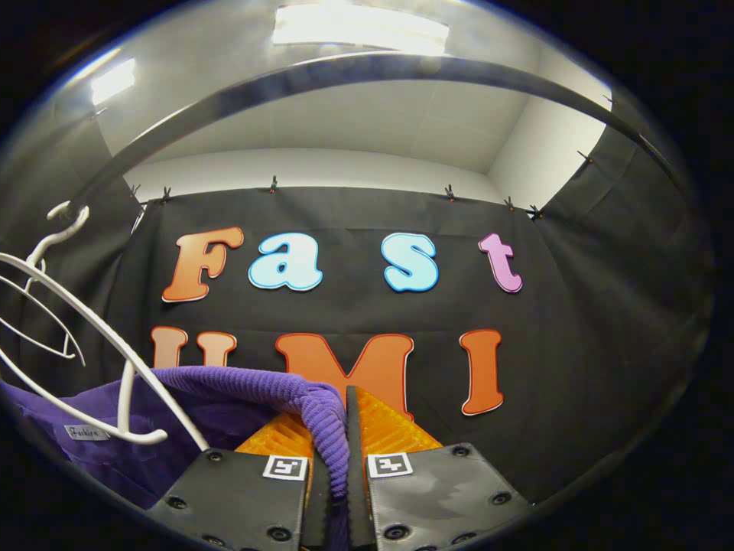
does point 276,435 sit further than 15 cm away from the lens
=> No.
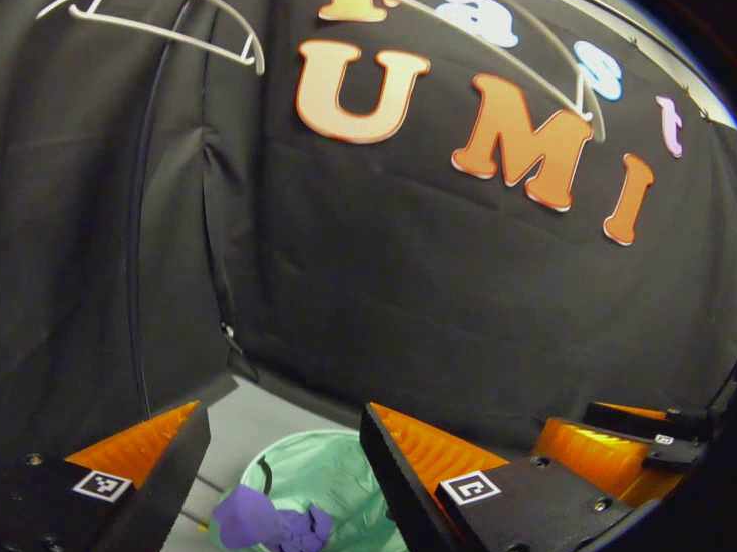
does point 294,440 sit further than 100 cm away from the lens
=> No.
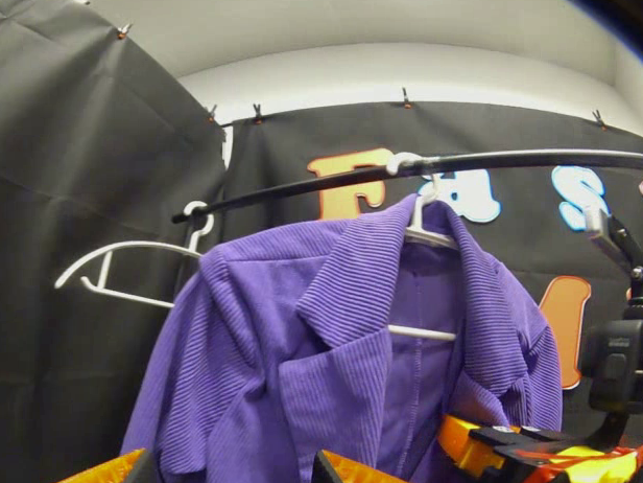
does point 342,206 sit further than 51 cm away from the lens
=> Yes.
